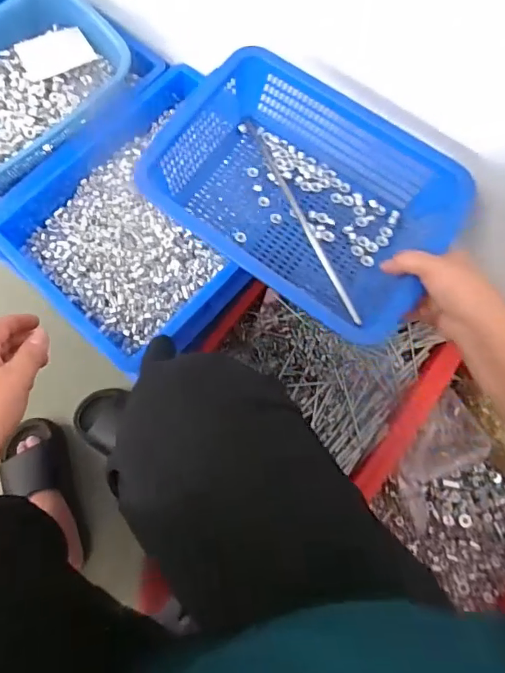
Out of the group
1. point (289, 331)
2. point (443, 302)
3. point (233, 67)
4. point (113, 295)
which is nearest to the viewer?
point (443, 302)

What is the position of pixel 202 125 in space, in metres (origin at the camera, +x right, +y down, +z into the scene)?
(-0.058, -0.246, 0.522)

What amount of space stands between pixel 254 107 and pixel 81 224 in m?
0.304

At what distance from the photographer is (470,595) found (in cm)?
84.6

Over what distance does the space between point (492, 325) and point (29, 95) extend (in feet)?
2.343

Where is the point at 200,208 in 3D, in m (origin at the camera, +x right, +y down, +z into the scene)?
(-0.064, -0.159, 0.567)

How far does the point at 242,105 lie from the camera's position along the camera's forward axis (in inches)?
22.35

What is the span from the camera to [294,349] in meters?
0.778

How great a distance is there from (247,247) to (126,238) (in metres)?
0.202

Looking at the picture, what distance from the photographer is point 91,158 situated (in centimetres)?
70.1

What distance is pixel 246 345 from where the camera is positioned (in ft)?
2.644

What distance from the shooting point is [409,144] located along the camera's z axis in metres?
0.509

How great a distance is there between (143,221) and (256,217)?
0.613 ft

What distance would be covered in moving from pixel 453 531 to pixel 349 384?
1.008 feet

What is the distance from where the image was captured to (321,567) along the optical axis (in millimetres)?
442

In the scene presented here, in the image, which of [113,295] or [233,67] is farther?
[113,295]

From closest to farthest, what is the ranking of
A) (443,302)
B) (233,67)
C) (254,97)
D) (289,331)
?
(443,302) < (233,67) < (254,97) < (289,331)

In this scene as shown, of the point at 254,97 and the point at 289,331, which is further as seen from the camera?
the point at 289,331

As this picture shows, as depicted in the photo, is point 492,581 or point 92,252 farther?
point 492,581

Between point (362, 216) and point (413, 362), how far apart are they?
0.316 metres

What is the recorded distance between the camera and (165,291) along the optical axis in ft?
2.166

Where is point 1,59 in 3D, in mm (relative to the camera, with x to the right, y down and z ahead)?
(-417, -459, 694)

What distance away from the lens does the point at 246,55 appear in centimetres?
50.9
